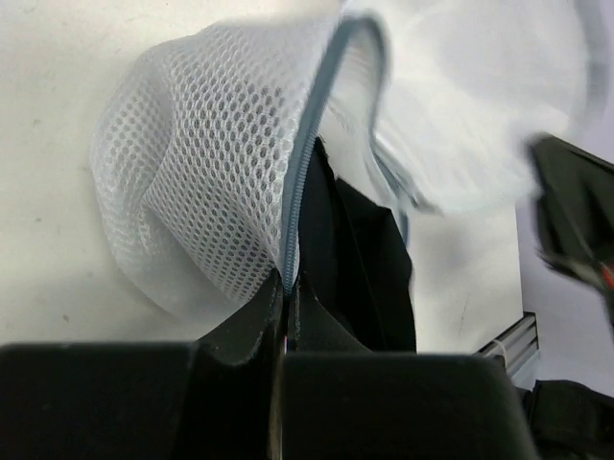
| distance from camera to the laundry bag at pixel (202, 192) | 14.1 cm |
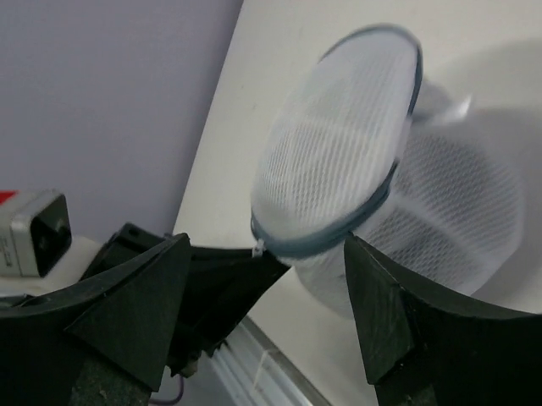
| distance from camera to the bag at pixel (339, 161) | 16.4 cm |
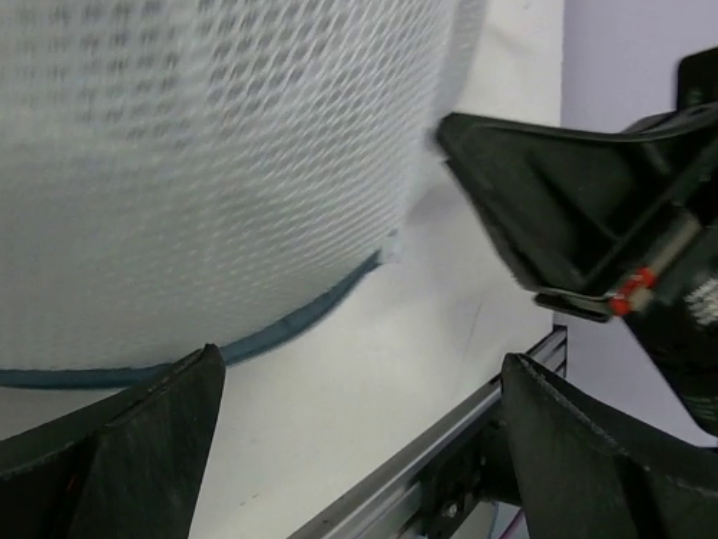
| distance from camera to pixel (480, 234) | 45.9 cm |
